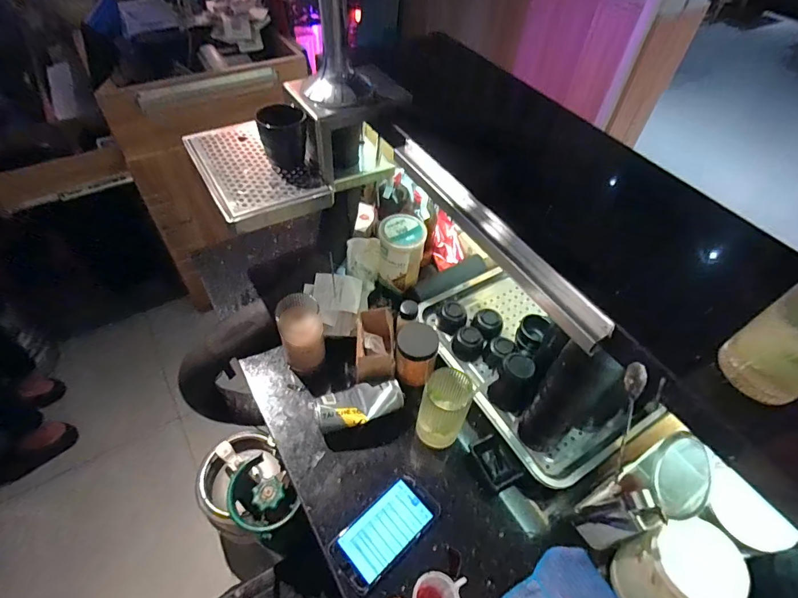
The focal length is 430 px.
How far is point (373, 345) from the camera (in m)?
0.699
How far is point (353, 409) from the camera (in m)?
0.669
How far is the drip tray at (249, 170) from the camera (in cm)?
70.3
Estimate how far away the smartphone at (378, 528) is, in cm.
59.9
